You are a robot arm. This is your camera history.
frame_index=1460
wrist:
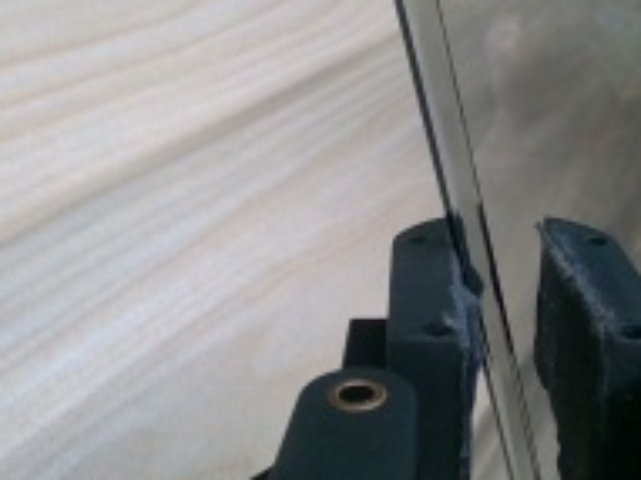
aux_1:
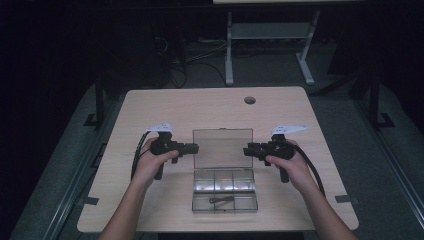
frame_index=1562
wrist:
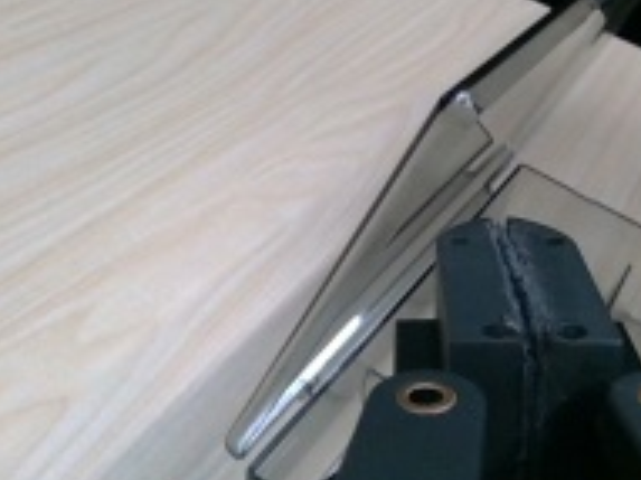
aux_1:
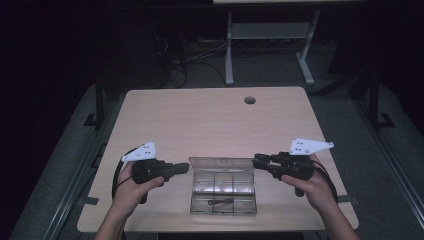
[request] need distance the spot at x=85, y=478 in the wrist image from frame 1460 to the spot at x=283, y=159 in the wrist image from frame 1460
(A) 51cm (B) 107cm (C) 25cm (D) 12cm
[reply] (D) 12cm
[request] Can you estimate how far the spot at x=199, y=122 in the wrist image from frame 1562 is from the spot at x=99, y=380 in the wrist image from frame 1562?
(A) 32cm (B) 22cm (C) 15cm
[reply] (C) 15cm
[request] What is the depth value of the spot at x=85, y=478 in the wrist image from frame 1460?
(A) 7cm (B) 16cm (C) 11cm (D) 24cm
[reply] (B) 16cm
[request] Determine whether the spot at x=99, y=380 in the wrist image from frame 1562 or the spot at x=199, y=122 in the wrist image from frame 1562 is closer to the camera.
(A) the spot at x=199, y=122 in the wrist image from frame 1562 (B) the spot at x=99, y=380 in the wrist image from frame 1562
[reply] (B) the spot at x=99, y=380 in the wrist image from frame 1562
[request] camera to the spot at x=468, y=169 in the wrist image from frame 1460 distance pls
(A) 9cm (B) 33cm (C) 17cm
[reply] (A) 9cm
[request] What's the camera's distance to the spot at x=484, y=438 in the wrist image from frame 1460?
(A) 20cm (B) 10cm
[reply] (A) 20cm
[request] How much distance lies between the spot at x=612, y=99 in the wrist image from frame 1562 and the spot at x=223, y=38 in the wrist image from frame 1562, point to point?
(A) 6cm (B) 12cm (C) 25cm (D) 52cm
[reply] (C) 25cm
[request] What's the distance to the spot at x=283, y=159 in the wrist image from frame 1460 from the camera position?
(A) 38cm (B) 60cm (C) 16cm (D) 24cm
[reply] (D) 24cm
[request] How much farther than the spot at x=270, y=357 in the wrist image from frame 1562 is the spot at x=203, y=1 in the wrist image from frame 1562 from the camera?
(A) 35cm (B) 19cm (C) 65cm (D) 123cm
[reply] (B) 19cm
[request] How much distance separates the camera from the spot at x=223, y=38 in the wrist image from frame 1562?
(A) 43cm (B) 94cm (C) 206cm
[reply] (A) 43cm
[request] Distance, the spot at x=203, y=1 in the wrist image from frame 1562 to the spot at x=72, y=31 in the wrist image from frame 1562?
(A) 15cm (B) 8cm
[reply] (B) 8cm
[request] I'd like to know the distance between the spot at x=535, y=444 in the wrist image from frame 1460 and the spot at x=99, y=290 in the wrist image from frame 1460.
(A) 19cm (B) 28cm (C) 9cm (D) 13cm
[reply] (D) 13cm
